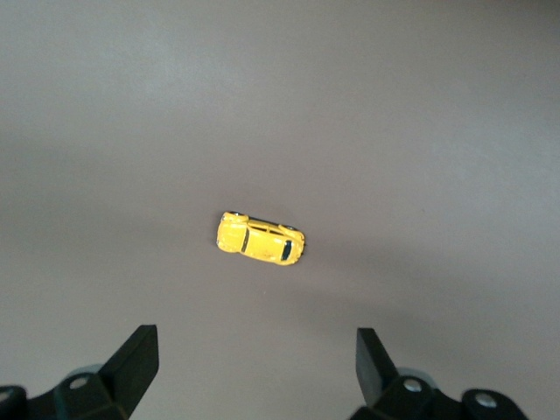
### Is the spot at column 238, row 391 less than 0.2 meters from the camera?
No

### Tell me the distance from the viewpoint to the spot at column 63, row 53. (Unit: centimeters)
Somewhere near 40 centimeters.

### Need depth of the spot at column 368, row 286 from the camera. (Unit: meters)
I'd estimate 0.43 meters.

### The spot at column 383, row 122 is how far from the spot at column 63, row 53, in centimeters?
That's roughly 39 centimeters.

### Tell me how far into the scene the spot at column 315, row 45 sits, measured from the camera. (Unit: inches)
Close to 15 inches.

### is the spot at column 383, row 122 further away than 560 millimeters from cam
No

